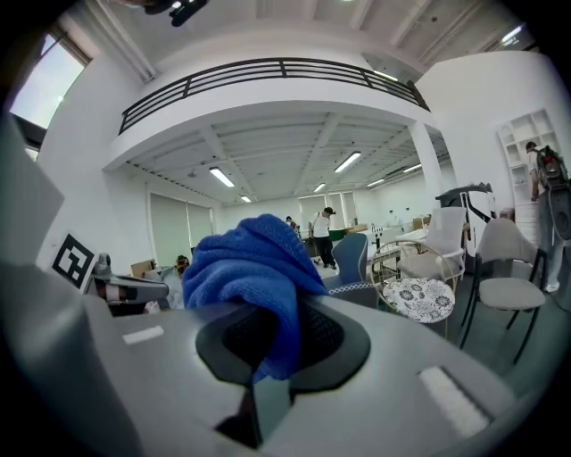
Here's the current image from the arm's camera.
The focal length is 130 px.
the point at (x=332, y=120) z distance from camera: 6 feet.
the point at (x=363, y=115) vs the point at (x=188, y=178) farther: The point at (x=188, y=178).
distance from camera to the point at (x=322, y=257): 11 feet.
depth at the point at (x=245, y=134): 7 feet.
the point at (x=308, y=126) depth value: 7 feet.
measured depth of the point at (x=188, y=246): 12 feet.
